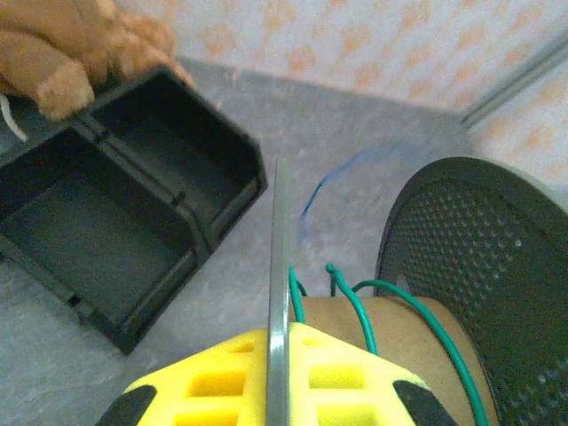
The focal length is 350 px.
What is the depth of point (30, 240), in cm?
32.3
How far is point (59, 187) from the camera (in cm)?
35.4
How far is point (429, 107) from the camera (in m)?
0.763
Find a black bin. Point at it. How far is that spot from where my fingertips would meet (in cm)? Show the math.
Where the fingertips would meet: at (284, 343), depth ~ 9.4 cm
Black bin: at (133, 222), depth ~ 37.1 cm
Ahead = object depth - fingertip depth = 37.1 - 9.4 = 27.7 cm
Right of the fingertips ~ -15.7 cm
Down from the fingertips ~ -2.6 cm
Total distance = sqrt(ahead**2 + right**2 + down**2) = sqrt(27.7**2 + (-15.7)**2 + (-2.6)**2) = 31.9 cm
